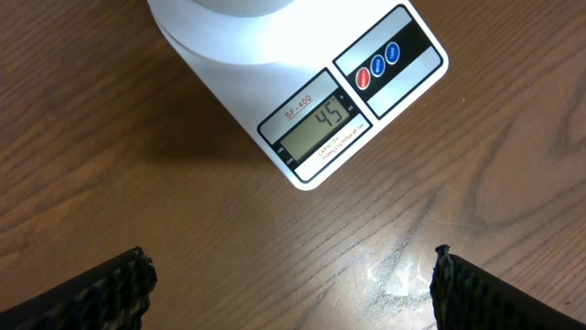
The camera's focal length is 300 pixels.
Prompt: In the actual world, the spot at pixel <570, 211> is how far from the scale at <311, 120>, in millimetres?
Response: 227 mm.

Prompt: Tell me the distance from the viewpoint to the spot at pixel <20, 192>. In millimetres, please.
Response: 229 mm.

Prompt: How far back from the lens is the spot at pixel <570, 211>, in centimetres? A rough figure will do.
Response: 24 cm.

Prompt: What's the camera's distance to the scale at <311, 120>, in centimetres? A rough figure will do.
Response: 22 cm.

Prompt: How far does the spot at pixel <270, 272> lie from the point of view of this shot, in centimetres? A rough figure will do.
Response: 23 cm.

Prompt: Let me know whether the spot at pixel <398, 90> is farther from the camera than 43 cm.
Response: No.

